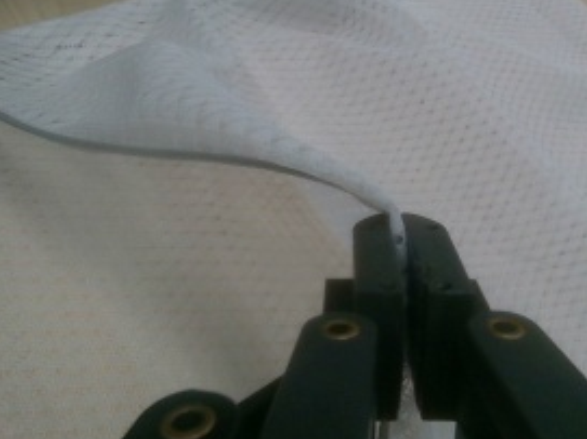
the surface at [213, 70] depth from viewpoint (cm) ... 22.1
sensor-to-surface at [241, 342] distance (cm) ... 17.1
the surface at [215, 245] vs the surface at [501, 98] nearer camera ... surface at [215, 245]
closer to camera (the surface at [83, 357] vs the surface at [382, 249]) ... surface at [382, 249]
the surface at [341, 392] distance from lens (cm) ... 5.7
